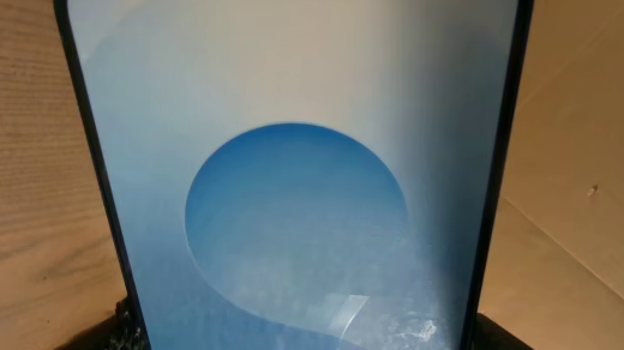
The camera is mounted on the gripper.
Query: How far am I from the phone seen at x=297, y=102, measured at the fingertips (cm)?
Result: 5.6
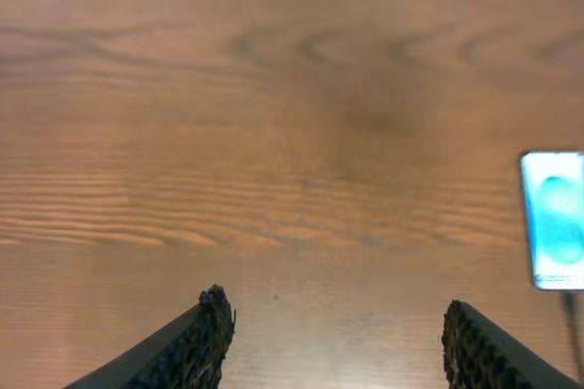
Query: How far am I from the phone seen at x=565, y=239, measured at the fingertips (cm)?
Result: 38.9
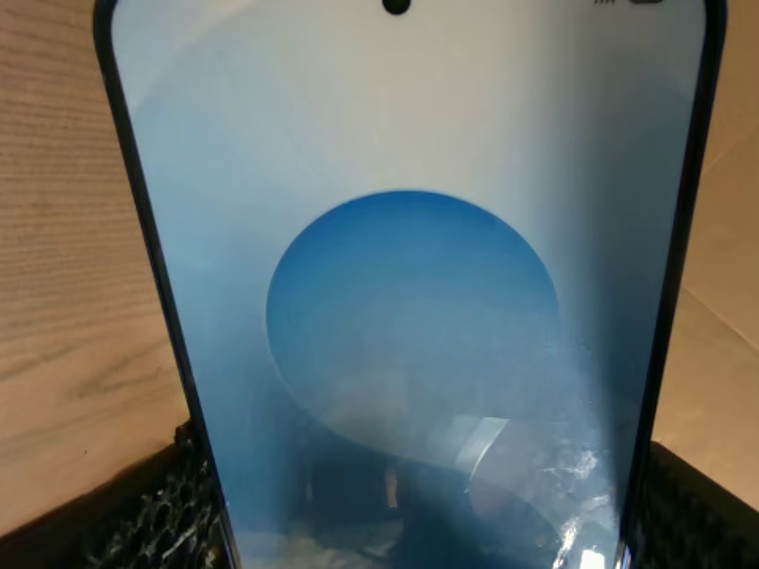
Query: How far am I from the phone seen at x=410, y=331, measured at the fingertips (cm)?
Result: 3.1
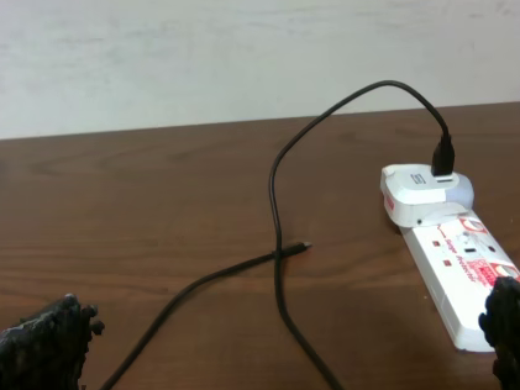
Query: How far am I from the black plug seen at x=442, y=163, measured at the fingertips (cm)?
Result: 28.5
